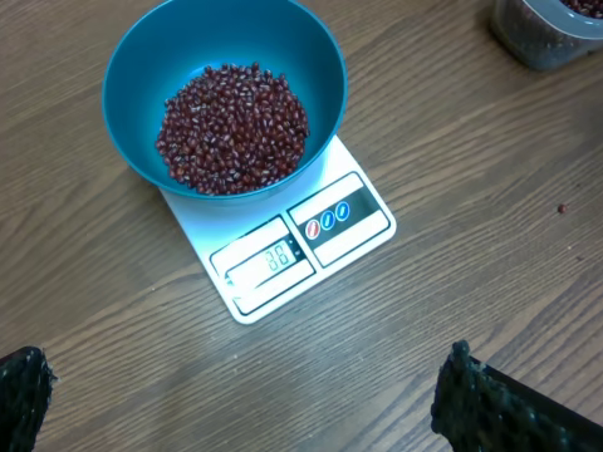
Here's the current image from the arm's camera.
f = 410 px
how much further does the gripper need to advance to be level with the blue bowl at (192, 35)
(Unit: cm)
approximately 28.8 centimetres
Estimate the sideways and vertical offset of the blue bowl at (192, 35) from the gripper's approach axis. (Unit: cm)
4.5 centimetres to the left and 6.7 centimetres up
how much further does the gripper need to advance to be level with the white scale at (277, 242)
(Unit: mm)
approximately 218 millimetres
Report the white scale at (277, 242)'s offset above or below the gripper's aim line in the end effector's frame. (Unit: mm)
83 millimetres down
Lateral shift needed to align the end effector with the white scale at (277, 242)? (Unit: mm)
23 millimetres to the right
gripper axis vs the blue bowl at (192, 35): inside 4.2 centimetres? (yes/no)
no
